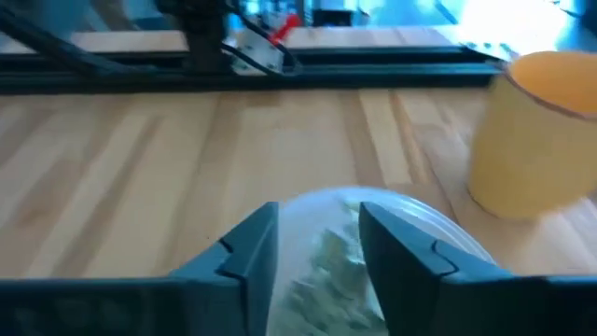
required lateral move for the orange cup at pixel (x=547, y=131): right
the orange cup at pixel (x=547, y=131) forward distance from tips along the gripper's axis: 67 mm
